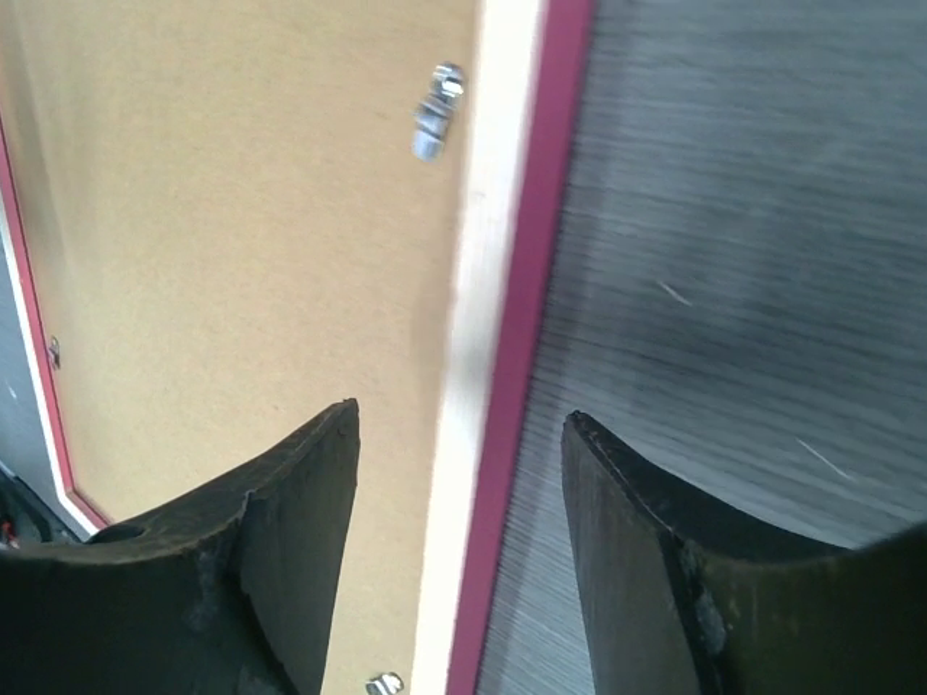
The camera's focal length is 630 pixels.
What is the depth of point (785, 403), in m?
0.134
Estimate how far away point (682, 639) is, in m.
0.065
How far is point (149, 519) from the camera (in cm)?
8.3
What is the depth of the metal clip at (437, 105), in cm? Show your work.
Physical size ≈ 2.4 cm
Edge pixels: (418, 157), (453, 64)
Size in pixels = sqrt((453 - 418)^2 + (157 - 64)^2) = 99 px
Distance from the camera = focal length * physical size / size in pixels = 630 * 2.4 / 99 = 15.3 cm
